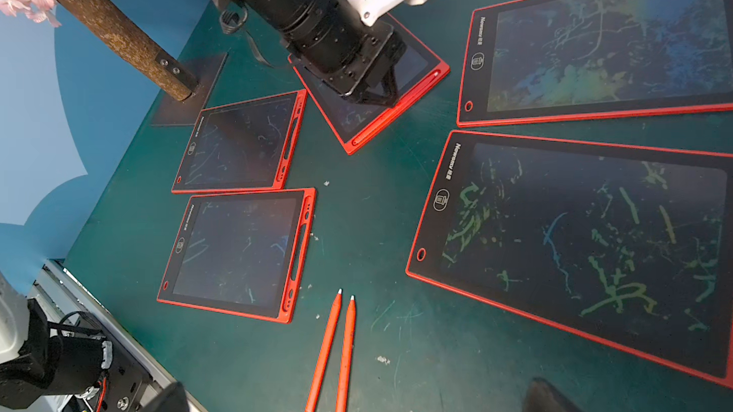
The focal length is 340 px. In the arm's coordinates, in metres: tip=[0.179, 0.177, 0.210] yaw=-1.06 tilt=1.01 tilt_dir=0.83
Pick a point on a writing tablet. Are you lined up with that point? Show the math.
Writing tablet: pixel (618, 242)
Where the gripper would land if lowered vertically: (471, 401)
Error right in the image ≈ 0.119 m
Error up in the image ≈ 0.097 m
Image right, in the arm's axes = (cos(yaw), sin(yaw)) = (cos(-1.06), sin(-1.06)) = (0.489, -0.872)
Image up, in the arm's axes = (-sin(yaw), cos(yaw)) = (0.872, 0.489)
Move = error right · image right + error up · image up = 0.119 · (0.489, -0.872) + 0.097 · (0.872, 0.489) = (0.143, -0.056) m
New position = tip + move = (0.179, 0.177) + (0.143, -0.056) = (0.322, 0.121) m
Length of the move = √(0.143² + (-0.056)²) = 0.154 m
Lined up (within 0.02 m)? 0.154 ≥ 0.02, so no
